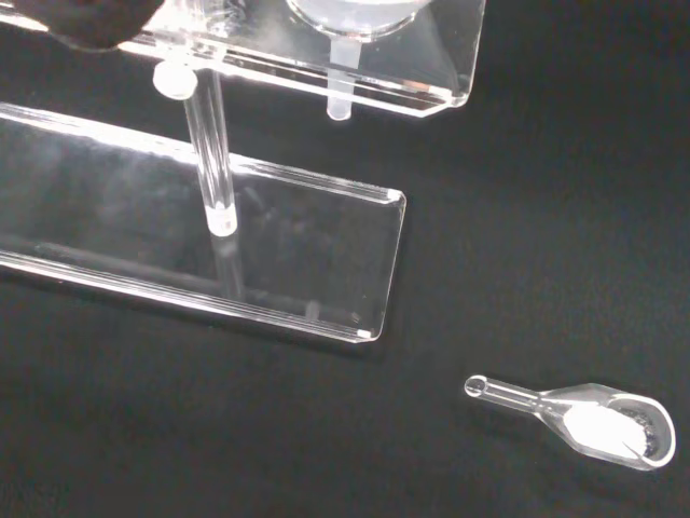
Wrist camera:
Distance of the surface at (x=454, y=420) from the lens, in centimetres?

approximately 33.8 centimetres

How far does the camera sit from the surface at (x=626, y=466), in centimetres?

approximately 33.5 centimetres

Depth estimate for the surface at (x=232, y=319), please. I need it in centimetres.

approximately 35.0 centimetres

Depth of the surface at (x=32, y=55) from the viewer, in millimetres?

approximately 414 millimetres

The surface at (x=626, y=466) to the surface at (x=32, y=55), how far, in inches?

approximately 16.4 inches

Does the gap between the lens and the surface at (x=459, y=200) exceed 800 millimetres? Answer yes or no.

no

